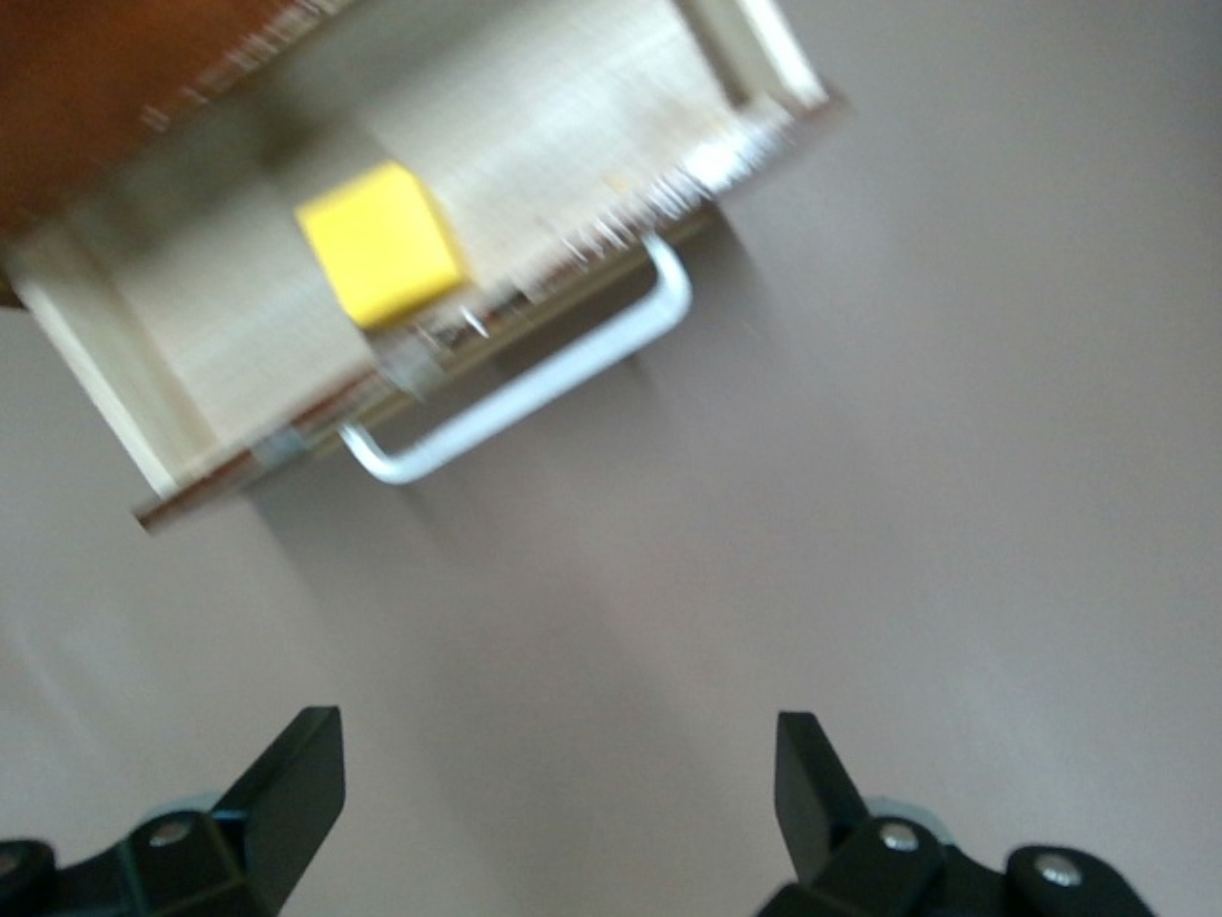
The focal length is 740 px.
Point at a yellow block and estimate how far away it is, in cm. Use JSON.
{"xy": [379, 237], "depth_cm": 30.2}
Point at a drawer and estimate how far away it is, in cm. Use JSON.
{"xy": [569, 128], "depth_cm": 34.1}
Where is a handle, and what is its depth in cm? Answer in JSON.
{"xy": [646, 319], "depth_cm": 31.7}
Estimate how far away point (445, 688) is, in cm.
49.1
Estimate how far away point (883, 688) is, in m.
0.48
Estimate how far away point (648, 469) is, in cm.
47.4
